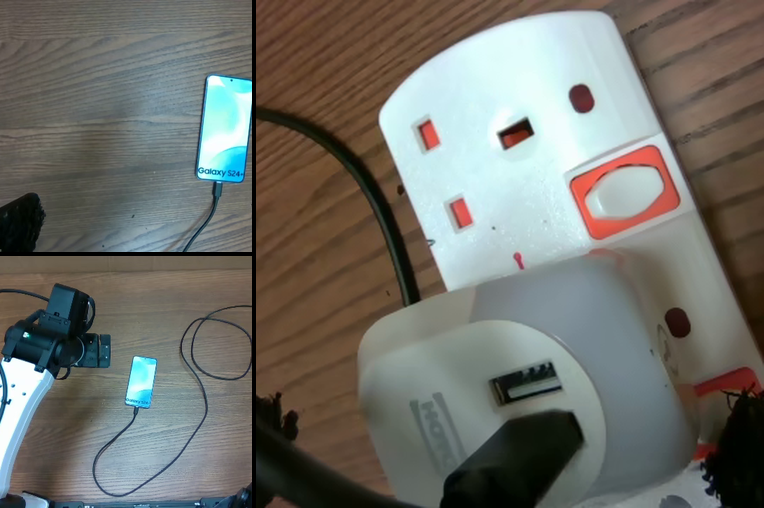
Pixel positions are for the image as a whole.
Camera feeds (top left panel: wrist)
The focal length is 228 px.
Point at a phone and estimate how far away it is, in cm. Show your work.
Location: (226, 129)
Opposite edges: (219, 180), (231, 77)
Size in pixels = √((231 - 219)² + (180 - 77)²) = 104 px
True size ≈ 15.6 cm
Distance = focal length · true size / size in pixels = 228 · 15.6 / 104 = 34.2 cm
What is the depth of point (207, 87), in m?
0.337
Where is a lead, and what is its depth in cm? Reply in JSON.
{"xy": [215, 200], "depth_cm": 34.3}
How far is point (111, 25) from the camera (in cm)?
33.1
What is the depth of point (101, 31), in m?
0.329
